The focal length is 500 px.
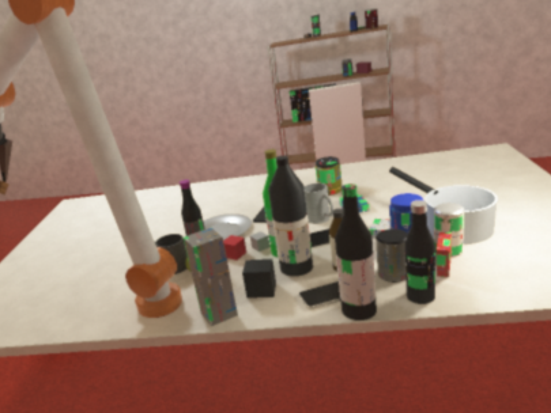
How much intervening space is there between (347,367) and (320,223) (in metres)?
0.740

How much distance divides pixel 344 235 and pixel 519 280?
0.434 metres

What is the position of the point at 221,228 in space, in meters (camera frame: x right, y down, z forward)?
(-0.177, 0.074, 1.609)

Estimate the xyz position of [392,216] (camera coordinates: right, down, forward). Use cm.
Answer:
(29.2, 2.7, 130.7)

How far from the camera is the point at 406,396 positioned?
72.40 inches

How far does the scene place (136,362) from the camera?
2.153 meters

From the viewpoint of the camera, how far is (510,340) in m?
2.049

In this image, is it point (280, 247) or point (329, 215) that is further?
point (329, 215)

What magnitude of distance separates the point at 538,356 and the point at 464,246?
0.901 metres

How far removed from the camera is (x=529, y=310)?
3.557 ft

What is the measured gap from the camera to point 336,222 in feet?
4.101

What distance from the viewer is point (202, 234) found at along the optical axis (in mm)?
1113

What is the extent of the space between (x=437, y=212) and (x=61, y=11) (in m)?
0.969

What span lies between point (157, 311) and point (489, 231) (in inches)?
34.08

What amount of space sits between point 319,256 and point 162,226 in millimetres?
602

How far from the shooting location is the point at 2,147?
4.045 ft

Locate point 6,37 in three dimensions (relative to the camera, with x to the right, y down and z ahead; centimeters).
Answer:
(-57.0, -36.0, 100.3)

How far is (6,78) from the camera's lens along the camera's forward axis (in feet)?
3.506

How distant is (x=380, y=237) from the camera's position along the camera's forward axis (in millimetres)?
1211
